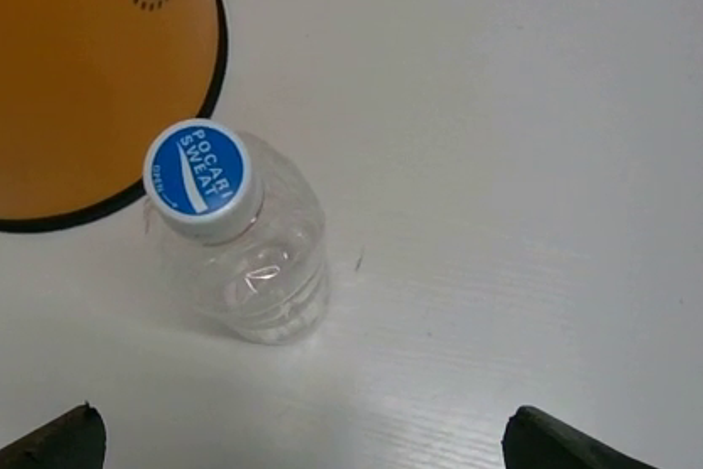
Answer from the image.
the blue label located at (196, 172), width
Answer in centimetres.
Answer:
Approximately 2.4cm
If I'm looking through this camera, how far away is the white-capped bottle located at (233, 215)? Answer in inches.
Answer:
Approximately 6.9in
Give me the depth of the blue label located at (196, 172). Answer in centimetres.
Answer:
Approximately 17.3cm
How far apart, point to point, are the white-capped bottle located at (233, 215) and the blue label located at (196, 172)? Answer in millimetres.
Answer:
Approximately 14mm
